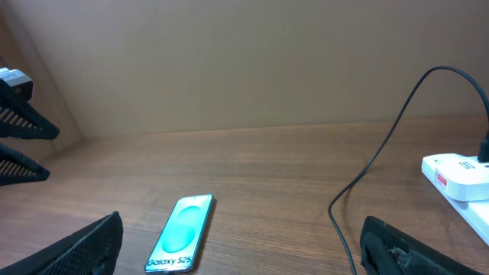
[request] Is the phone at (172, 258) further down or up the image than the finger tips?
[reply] Down
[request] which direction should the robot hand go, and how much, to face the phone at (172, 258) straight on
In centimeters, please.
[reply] Left by 9.2 centimeters, then down by 20.8 centimeters
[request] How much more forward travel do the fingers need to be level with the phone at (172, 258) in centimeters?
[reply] 15.5 centimeters
